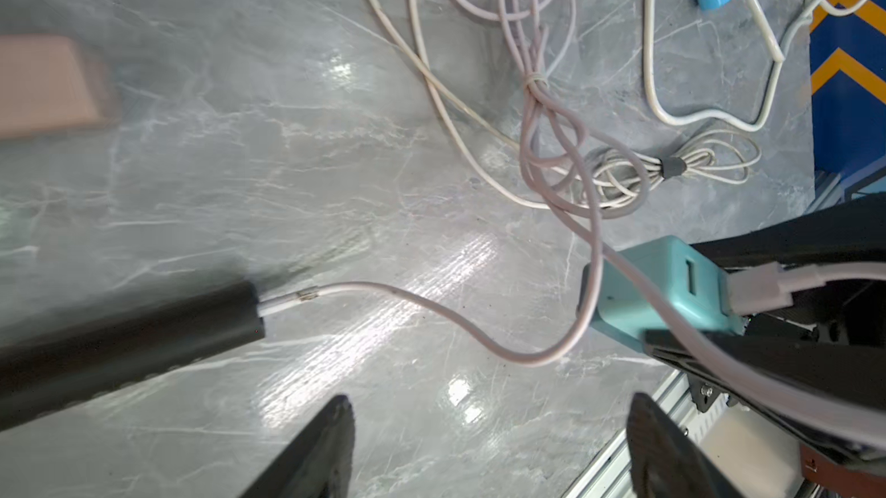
For alignment with the teal plug adapter at (682, 271), what lateral step should the arm take?
Options: 7 cm right | 7 cm left
Answer: 7 cm right
How far off is the teal plug adapter at (682, 271) from whoever took this picture?
Options: 23 cm | 13 cm | 40 cm
Answer: 13 cm
